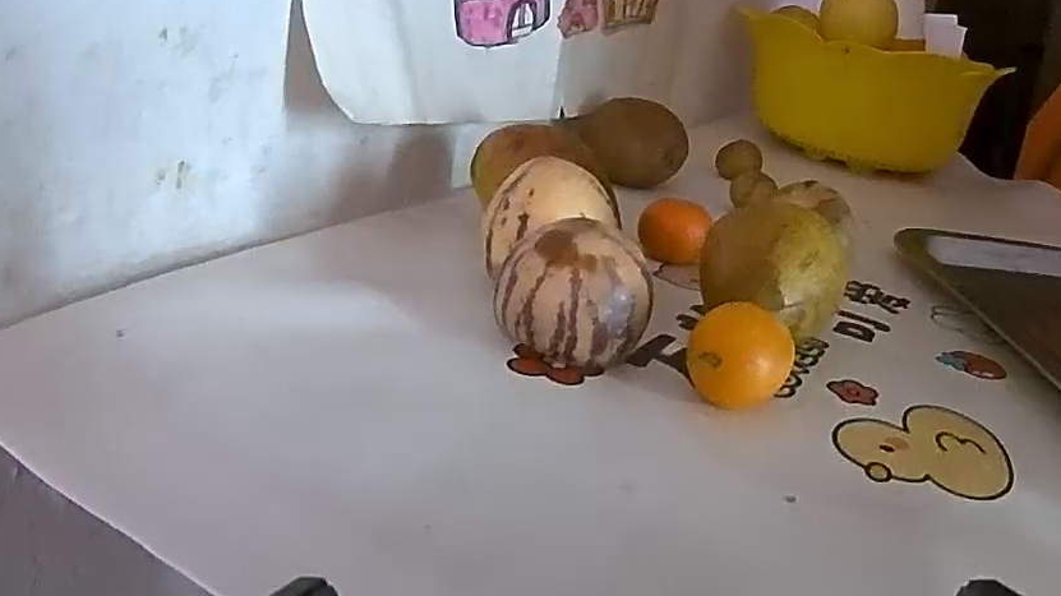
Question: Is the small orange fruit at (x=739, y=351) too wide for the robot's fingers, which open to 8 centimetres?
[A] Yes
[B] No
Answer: [B]

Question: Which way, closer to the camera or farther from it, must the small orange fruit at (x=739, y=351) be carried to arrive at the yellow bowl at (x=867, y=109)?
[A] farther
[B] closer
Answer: [A]

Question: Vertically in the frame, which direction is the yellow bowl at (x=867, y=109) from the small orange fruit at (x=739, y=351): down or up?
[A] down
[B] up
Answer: [B]

